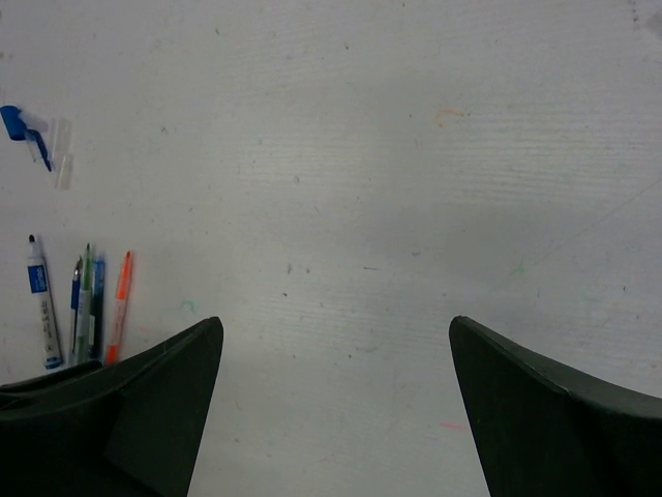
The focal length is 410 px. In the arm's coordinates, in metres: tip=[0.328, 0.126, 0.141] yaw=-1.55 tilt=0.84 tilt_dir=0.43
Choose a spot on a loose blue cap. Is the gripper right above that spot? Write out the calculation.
Loose blue cap: pixel (12, 122)
Going straight down, the gripper lands at: (416, 260)
Offset right in the image ≈ -0.393 m
Offset up in the image ≈ 0.114 m
Image right, in the arm's axes = (cos(yaw), sin(yaw)) = (cos(-1.55), sin(-1.55)) = (0.021, -1.000)
Image up, in the arm's axes = (-sin(yaw), cos(yaw)) = (1.000, 0.021)
Move = offset right * image right + offset up * image up = -0.393 * (0.021, -1.000) + 0.114 * (1.000, 0.021) = (0.106, 0.395) m
Goal = tip + move = (0.328, 0.126) + (0.106, 0.395) = (0.434, 0.521) m
Distance to move = sqrt(0.106^2 + 0.395^2) = 0.409 m
Lined up (within 0.02 m)? 0.409 >= 0.02, so no
